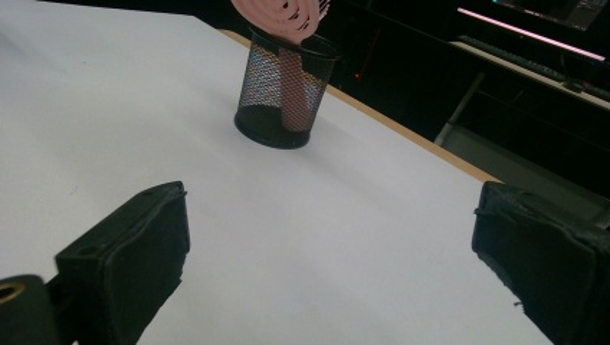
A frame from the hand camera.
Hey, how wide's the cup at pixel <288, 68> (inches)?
about 3.0 inches
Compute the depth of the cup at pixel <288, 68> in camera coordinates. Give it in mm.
about 268 millimeters
